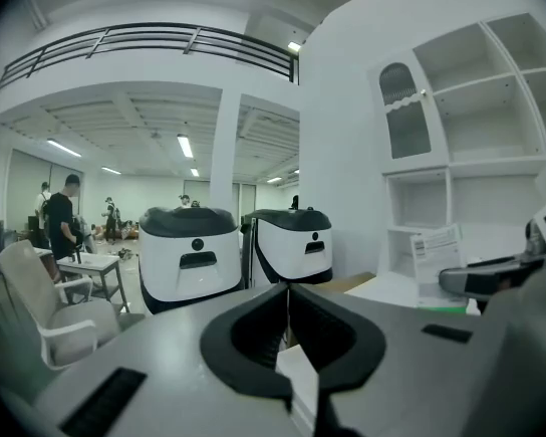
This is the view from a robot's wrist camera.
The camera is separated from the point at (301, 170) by 170.5 cm.
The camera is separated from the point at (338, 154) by 117.3 cm.
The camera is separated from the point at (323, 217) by 100.0 cm.
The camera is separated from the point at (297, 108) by 166.7 cm.
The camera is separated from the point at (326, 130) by 128.6 cm.
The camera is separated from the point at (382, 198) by 61.8 cm.
